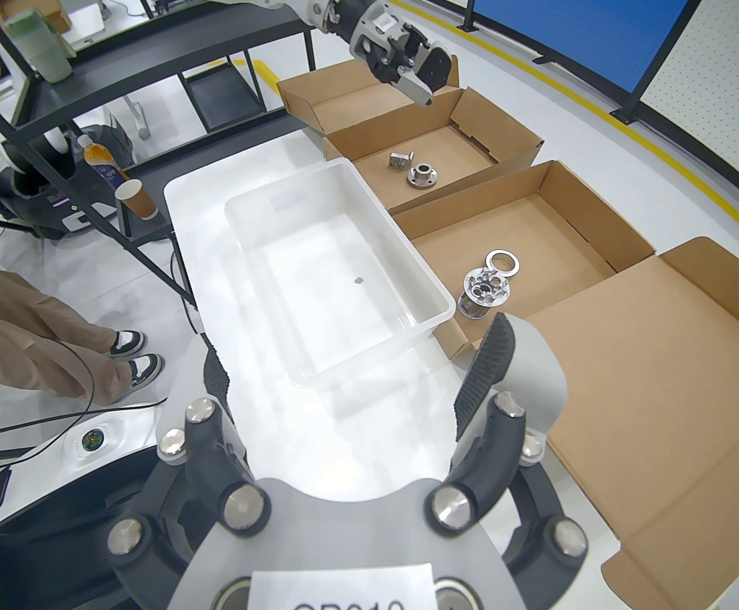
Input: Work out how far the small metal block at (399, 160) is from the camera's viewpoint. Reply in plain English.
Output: Around 21.1 in.
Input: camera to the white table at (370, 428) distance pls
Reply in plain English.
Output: 13.2 in, roughly.
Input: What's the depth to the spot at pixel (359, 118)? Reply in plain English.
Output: Estimated at 23.3 in.
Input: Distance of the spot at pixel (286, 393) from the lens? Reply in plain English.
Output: Roughly 14.1 in from the viewpoint.
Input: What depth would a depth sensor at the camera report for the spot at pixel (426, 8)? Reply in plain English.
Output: It's about 94.9 in away.
